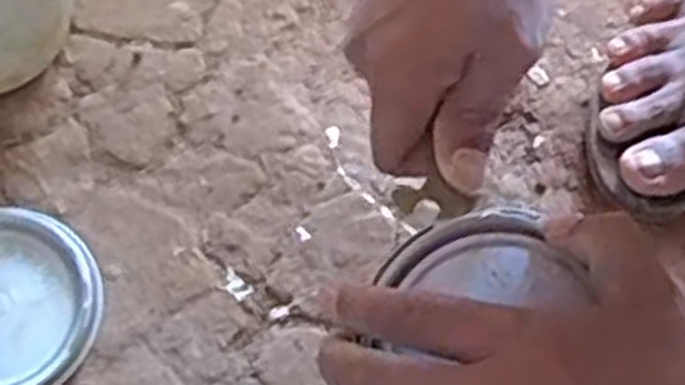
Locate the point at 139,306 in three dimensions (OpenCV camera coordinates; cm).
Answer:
(-10.2, 5.8, 50.1)

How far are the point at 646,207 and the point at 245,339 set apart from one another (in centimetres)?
21.6

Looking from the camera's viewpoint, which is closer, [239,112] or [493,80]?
[493,80]

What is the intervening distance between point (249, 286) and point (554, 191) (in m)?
0.167

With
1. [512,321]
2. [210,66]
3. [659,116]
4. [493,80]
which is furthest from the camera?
[210,66]

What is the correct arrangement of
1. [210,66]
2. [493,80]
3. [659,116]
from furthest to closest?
1. [210,66]
2. [659,116]
3. [493,80]

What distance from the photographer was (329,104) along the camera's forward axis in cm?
53.5

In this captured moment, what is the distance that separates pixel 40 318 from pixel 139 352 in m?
0.052

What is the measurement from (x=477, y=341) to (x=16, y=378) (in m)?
0.270

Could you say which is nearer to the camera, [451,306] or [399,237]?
[451,306]

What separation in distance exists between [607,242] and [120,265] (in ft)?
0.887

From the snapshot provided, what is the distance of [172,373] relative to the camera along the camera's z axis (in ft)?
1.606

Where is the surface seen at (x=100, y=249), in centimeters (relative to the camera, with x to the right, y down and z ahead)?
(-12.4, 3.0, 51.2)

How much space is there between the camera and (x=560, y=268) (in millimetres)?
358

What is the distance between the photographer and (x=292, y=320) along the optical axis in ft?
1.612

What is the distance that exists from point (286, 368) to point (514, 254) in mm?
166

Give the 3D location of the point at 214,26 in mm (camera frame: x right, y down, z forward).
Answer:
(-70, -92, 552)

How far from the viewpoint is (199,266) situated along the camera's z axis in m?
0.505

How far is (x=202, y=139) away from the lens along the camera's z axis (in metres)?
0.530

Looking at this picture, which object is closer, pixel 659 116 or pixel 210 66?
pixel 659 116

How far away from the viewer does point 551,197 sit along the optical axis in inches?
19.98

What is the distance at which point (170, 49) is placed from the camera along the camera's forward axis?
1.800 ft

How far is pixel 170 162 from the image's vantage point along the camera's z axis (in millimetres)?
527
